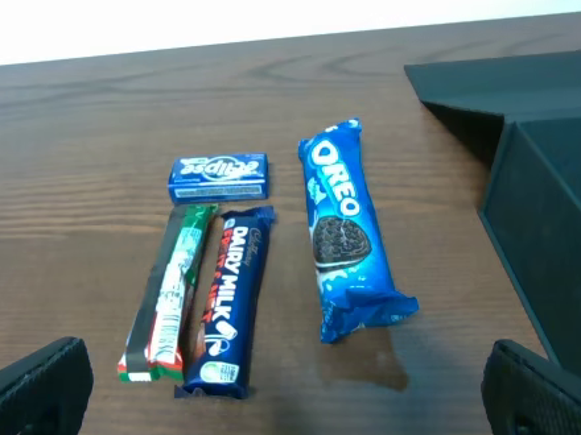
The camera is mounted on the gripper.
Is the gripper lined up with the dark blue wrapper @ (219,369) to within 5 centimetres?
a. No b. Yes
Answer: a
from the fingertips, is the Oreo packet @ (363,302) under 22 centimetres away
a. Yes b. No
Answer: a
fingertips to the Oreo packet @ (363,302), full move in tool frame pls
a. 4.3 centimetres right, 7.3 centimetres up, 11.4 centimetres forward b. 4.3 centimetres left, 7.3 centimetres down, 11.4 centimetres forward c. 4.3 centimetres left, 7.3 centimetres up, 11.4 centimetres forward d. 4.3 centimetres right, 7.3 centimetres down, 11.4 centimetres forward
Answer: d
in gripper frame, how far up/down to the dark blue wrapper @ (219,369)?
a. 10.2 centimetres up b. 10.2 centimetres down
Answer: b
